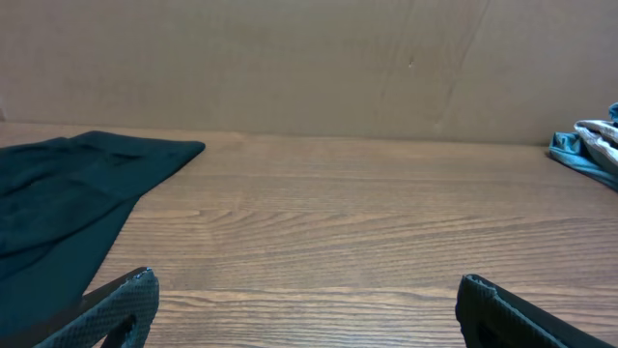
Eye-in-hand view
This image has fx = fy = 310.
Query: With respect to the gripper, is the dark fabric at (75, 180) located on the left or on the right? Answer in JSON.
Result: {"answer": "left"}
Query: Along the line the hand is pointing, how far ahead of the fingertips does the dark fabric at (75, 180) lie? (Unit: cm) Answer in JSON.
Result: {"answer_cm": 28.1}
